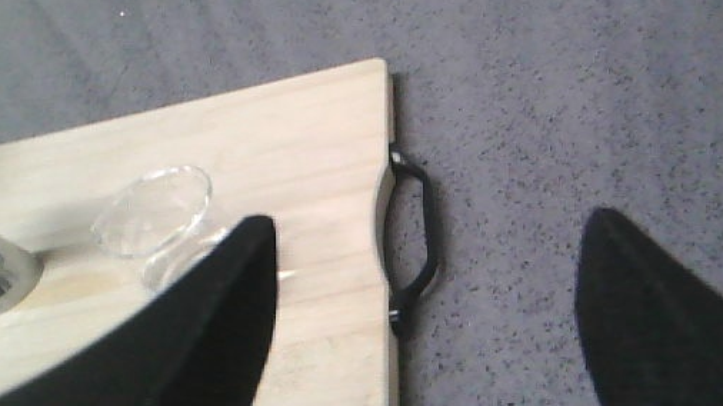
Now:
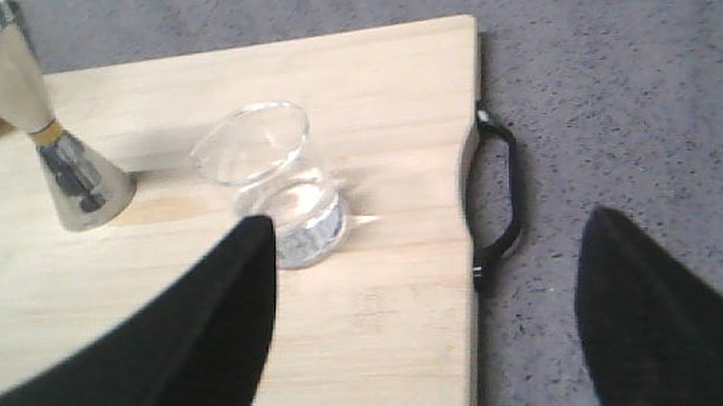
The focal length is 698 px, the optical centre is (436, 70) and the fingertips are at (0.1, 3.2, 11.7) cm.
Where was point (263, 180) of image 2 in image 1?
[169, 248]
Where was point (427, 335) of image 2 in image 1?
[346, 386]
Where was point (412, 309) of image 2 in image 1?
[329, 362]
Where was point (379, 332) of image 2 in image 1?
[297, 389]
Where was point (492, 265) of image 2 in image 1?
[410, 306]
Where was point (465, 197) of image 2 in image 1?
[381, 242]
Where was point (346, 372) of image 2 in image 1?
out of view
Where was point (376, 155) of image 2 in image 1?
[290, 208]
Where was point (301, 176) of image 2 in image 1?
[210, 238]
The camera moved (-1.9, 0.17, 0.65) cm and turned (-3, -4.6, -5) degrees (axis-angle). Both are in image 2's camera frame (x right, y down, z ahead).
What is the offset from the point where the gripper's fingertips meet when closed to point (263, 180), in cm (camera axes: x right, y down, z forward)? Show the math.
Match in image 1: (169, 248)
Lens distortion: small
Without the rotation = (169, 248) rotated by (3, 4.6, 5) degrees = (222, 185)
Shift in x = 222 - 263 = -41 px
Pixels from centre = 222 - 436 = -214 px
Depth = (focal length * move right - pixels from centre * move ahead) / shift = (698 * (-1.9) - (-214) * 0.65) / (-41) = (-1326.2 - (-139.1)) / (-41) = -1187.1 / (-41) = 29.0 cm
Right of the camera = (x - centre x) * depth / focal length = (263 - 436) * 29.0 / 698 = -7.2 cm
Down from the camera = (y - centre y) * depth / focal length = (180 - 70) * 29.0 / 698 = 4.6 cm
Offset = (right, down, depth) - fingertips = (-7.2, 4.6, 29.0) - (0.1, 3.2, 11.7) = (-7.3, 1.4, 17.3) cm
Between the fingers? no
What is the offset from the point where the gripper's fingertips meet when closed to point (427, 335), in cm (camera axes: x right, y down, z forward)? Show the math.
Match in image 1: (346, 386)
Lens distortion: small
Without the rotation = (346, 386) rotated by (3, 4.6, 5) degrees = (379, 334)
Shift in x = 379 - 427 = -48 px
Pixels from centre = 379 - 436 = -57 px
Depth = (focal length * move right - pixels from centre * move ahead) / shift = (698 * (-1.9) - (-57) * 0.65) / (-48) = (-1326.2 - (-37.05)) / (-48) = -1289.15 / (-48) = 26.9 cm
Right of the camera = (x - centre x) * depth / focal length = (427 - 436) * 26.9 / 698 = -0.3 cm
Down from the camera = (y - centre y) * depth / focal length = (335 - 70) * 26.9 / 698 = 10.2 cm
Offset = (right, down, depth) - fingertips = (-0.3, 10.2, 26.9) - (0.1, 3.2, 11.7) = (-0.4, 7.0, 15.2) cm
Between the fingers? no
